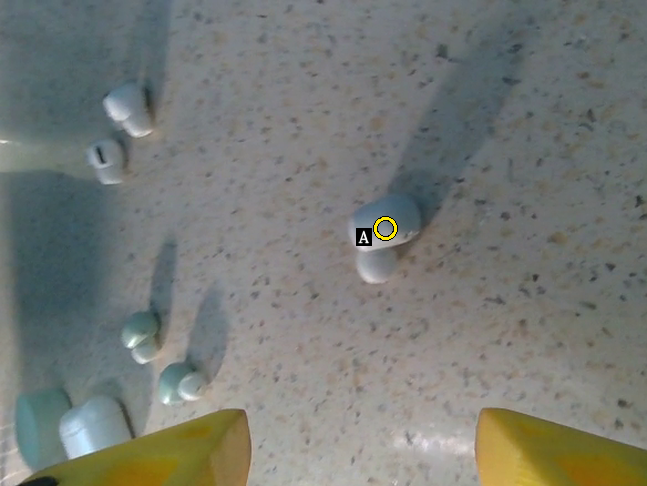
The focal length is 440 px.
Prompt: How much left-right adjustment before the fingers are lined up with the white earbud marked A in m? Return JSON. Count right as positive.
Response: {"right_m": 0.006}

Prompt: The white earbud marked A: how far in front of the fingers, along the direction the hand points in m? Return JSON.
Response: {"value_m": 0.045}

